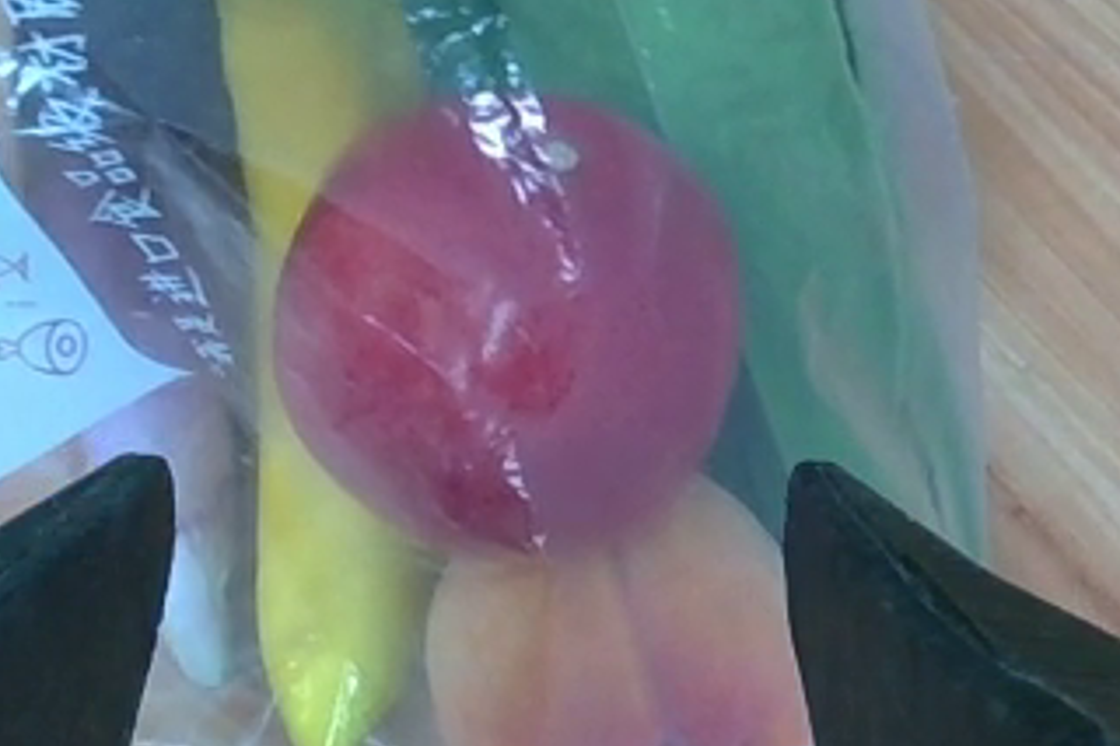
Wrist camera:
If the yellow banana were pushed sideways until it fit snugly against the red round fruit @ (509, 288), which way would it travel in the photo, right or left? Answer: Right.
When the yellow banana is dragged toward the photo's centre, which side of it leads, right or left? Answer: Right.
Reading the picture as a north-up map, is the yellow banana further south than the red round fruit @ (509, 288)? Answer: No.
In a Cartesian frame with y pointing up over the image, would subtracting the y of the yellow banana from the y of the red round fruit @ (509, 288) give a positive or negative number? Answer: Negative.
